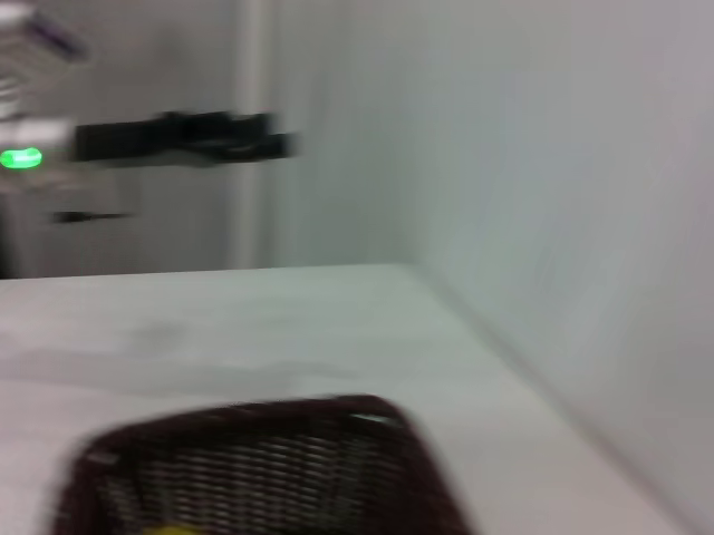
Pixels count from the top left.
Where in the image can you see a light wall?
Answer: (536, 167)
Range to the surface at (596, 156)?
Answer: about 59.8 cm
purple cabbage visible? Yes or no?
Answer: no
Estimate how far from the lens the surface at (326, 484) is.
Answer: about 45.8 cm
